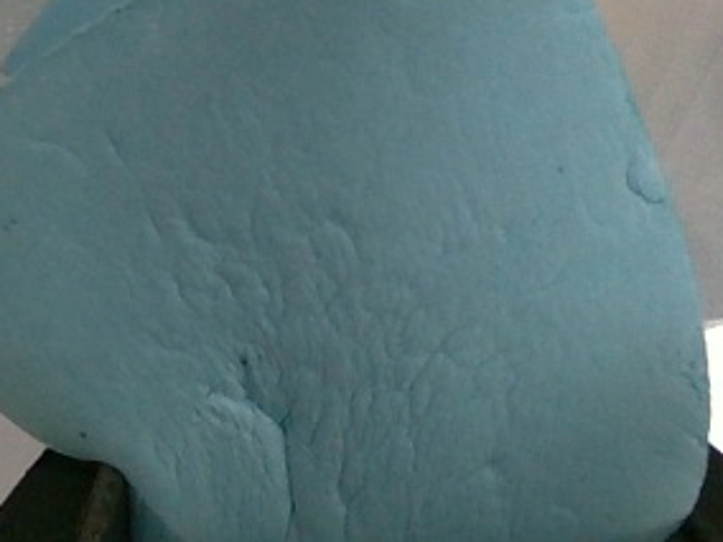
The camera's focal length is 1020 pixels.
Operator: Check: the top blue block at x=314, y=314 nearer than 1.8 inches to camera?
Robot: No
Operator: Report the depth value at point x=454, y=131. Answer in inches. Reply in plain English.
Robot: About 3.0 inches.
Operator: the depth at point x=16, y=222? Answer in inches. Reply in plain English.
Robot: The depth is 3.0 inches.
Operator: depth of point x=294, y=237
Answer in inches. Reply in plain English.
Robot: Maybe 3.1 inches.
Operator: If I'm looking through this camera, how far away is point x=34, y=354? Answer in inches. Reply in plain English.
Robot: 3.1 inches from the camera.
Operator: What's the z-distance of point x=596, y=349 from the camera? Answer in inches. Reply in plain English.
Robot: Roughly 3.1 inches from the viewpoint.
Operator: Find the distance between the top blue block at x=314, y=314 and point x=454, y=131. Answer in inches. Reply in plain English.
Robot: I'd say 0.7 inches.
